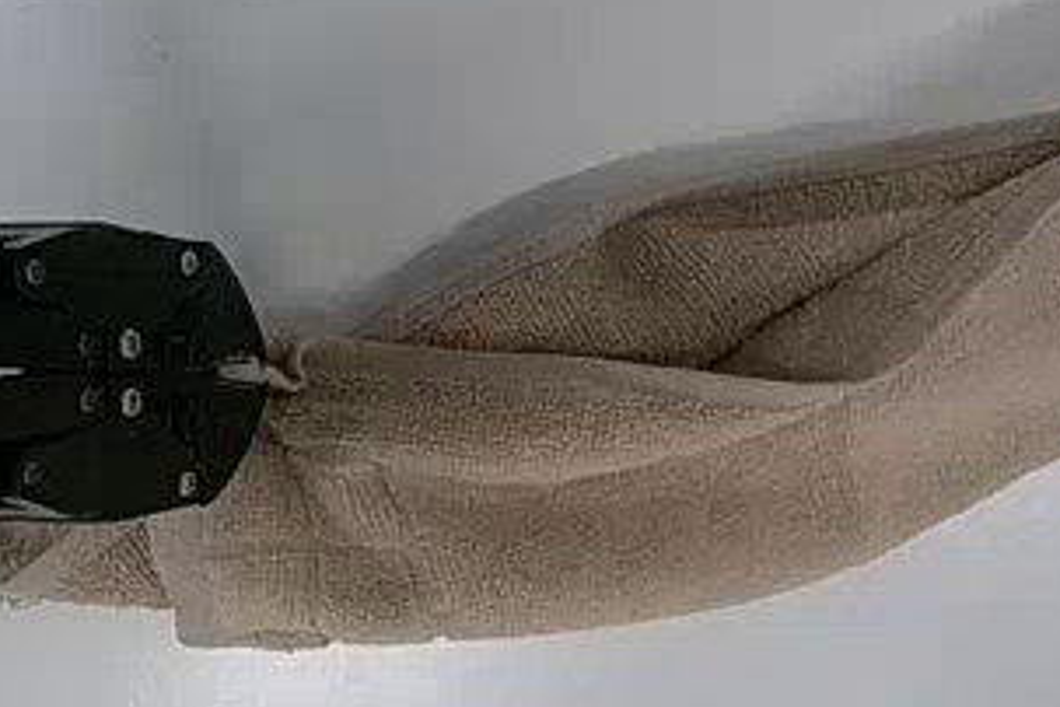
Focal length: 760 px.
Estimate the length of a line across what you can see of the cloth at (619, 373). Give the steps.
Physical size ≈ 13.8 cm
Edge pixels: (585, 205), (669, 613)
Apparent size = √((669 - 585)² + (613 - 205)²) = 417 px
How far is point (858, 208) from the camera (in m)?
0.223
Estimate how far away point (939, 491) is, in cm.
26.1
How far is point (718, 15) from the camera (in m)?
0.212
